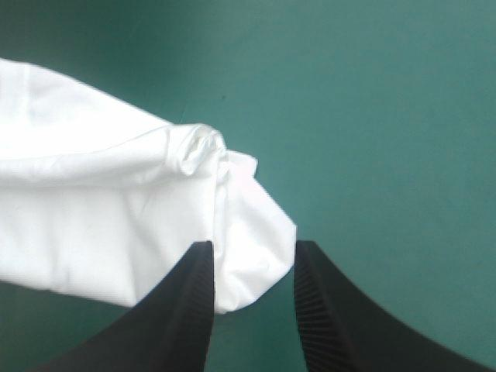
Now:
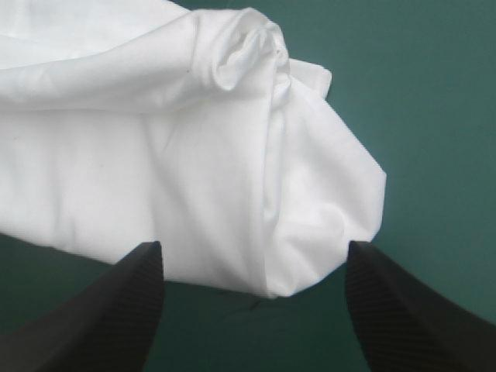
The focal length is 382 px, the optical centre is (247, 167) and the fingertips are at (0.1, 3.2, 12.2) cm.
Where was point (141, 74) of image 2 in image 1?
[130, 162]
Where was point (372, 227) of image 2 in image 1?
[288, 261]
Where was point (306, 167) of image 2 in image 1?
[242, 223]
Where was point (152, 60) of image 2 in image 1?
[138, 153]
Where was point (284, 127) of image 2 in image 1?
[226, 196]
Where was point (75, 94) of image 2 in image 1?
[78, 174]
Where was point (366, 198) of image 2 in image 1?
[284, 242]
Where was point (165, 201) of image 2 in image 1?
[141, 249]
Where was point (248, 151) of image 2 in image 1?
[202, 212]
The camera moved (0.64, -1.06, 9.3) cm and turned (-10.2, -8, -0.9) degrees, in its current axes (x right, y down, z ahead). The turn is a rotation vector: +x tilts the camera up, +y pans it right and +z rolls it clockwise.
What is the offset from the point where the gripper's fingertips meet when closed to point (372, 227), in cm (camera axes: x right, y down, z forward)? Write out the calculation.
Same point in image 1: (288, 261)
Lens distortion: small
Corrected for the turn = (288, 261) rotated by (10.2, 8, 0.9) degrees = (340, 194)
Disparity in y = 194 - 227 = -33 px
Pixels from centre = 194 - 167 = 27 px
Depth = (focal length · move down - pixels from centre · move ahead) / disparity = (382 · (-1.06) - 27 · 9.3) / (-33) = (-404.92 - 251.1) / (-33) = -656.02 / (-33) = 19.9 cm
Right of the camera = (x - centre x) · depth / focal length = (372 - 247) · 19.9 / 382 = 6.5 cm
Down from the camera = (y - centre y) · depth / focal length = (227 - 167) · 19.9 / 382 = 3.1 cm
From the fingertips = (right, down, depth) - fingertips = (6.5, 3.1, 19.9) - (0.1, 3.2, 12.2) = (6.4, -0.1, 7.7) cm
If I closed now, would that point be between the fingertips? no
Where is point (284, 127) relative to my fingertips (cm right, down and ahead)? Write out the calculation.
Same point in image 1: (226, 196)
Lens distortion: small
Corrected for the turn = (226, 196) rotated by (10.2, 8, 0.9) degrees = (280, 128)
Disparity in x = 280 - 284 = -4 px, too small to triangulate
Estimated depth ≈ 19.5 cm
Right of the camera = (x - centre x) · depth / focal length = (284 - 247) · 19.5 / 382 = 1.9 cm
Down from the camera = (y - centre y) · depth / focal length = (127 - 167) · 19.5 / 382 = -2.0 cm
From the fingertips = (right, down, depth) - fingertips = (1.9, -2.0, 19.5) - (0.1, 3.2, 12.2) = (1.8, -5.2, 7.3) cm
If I closed now, would that point be between the fingertips? no
